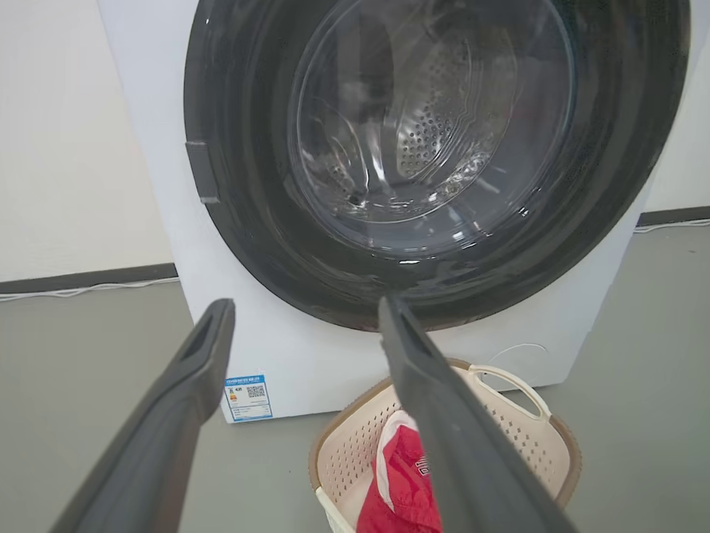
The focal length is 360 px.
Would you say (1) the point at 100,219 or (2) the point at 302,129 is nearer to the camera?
(2) the point at 302,129

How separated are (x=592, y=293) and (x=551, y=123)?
0.28 metres

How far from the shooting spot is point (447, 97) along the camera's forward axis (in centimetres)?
40.8

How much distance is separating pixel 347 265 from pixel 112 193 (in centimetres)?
82.9

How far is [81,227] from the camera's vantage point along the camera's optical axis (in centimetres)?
94.6

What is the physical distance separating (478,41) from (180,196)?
35.0 centimetres

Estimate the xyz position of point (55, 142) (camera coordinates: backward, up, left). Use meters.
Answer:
(-0.803, 0.312, 0.752)

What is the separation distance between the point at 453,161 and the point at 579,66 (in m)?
0.15

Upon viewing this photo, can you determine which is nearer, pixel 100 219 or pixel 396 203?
pixel 396 203

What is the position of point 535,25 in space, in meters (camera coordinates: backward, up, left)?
(-0.351, 0.230, -0.172)

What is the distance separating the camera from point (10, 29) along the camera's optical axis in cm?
65.4

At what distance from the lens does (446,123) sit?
42.7 centimetres

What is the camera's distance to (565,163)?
0.41 m

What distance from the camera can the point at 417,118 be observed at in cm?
41.6

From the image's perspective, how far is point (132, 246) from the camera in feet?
3.34

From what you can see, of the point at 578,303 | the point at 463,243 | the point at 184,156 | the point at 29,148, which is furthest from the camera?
the point at 29,148

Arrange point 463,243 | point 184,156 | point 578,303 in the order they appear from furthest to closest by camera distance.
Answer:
point 578,303, point 463,243, point 184,156

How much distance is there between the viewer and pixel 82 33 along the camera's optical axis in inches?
27.23

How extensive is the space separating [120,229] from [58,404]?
50.3cm

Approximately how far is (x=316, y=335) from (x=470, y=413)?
472 mm

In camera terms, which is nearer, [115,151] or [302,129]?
[302,129]

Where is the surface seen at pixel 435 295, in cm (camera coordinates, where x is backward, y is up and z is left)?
(-47.4, -3.6, -10.1)

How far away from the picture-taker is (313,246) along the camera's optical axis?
16.71 inches
